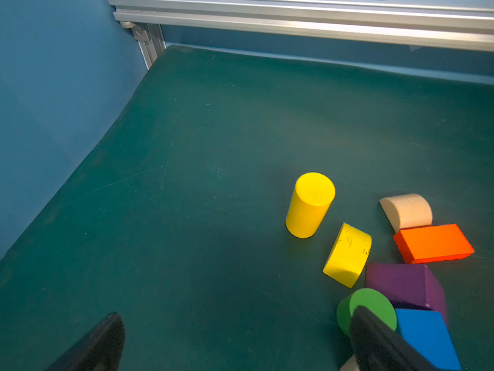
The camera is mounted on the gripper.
Q: Compute the x-y correction (gripper frame, no approach) needed to point the gripper at the blue block at (421, 330).
A: right by 11.9 centimeters and down by 5.5 centimeters
Q: Does reaching the green cylinder at (375, 300) mean moving the hand left or right?
A: right
Q: How far is it from the fingertips to the purple brick at (404, 284)?
A: about 14.6 centimeters
Q: The yellow half-round at (349, 254), left or right of the fingertips, and how much?
A: right by 9.4 centimeters
